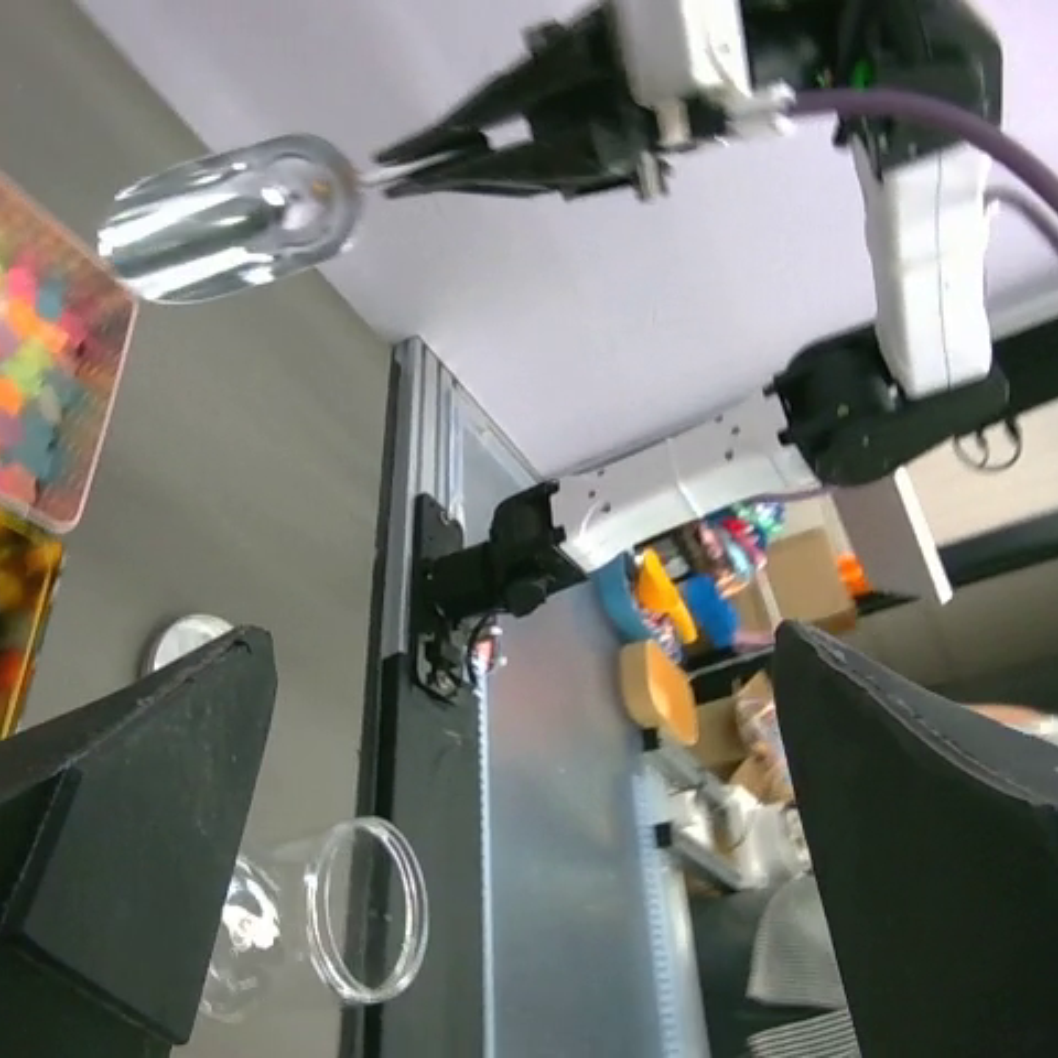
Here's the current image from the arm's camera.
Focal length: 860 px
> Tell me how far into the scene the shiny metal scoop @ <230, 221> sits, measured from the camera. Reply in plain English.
The distance between the lens and the shiny metal scoop @ <230, 221> is 37.0 cm.
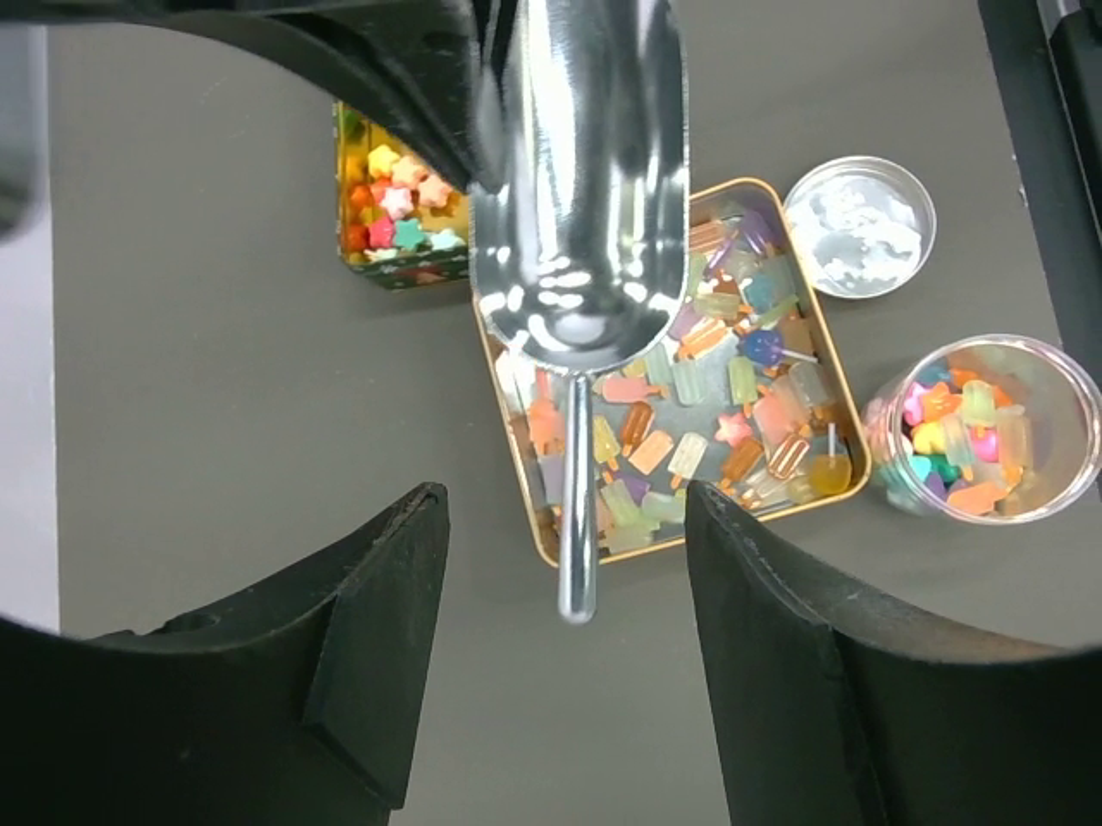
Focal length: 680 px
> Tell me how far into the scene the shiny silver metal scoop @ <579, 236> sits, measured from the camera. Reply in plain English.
The distance between the lens and the shiny silver metal scoop @ <579, 236> is 18.8 cm.
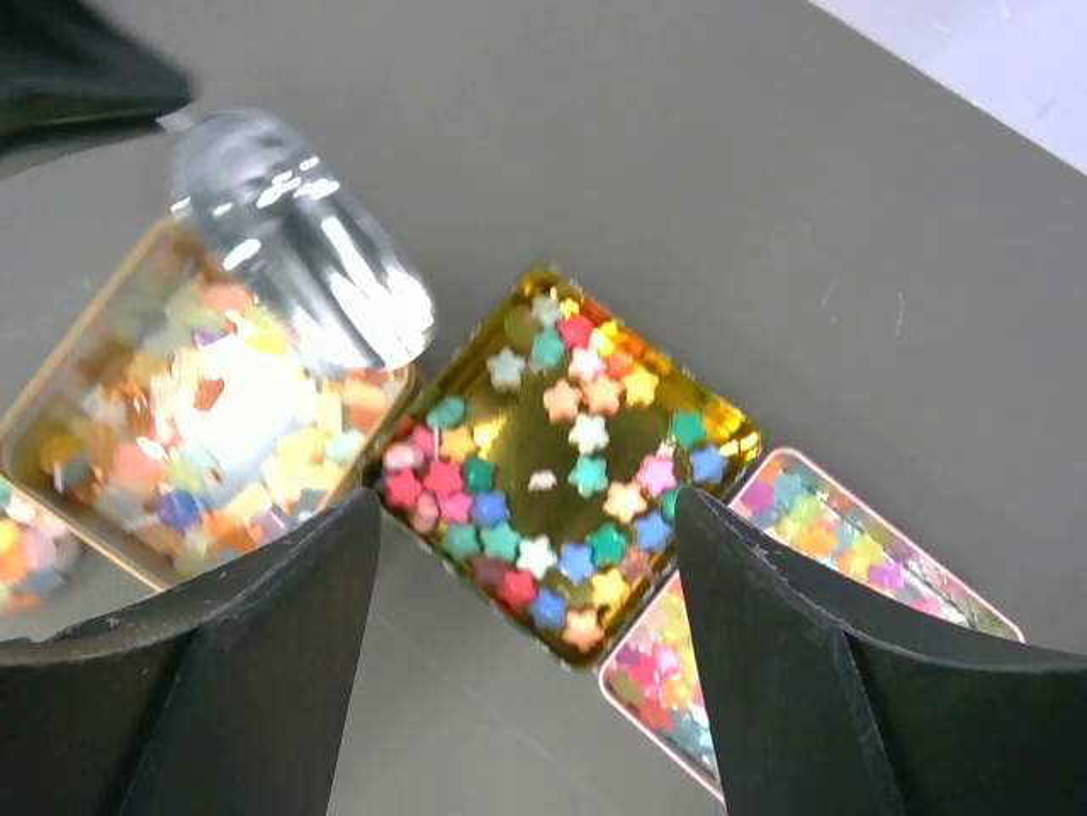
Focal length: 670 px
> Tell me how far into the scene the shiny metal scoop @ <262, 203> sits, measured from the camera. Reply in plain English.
The distance between the lens and the shiny metal scoop @ <262, 203> is 24.7 cm.
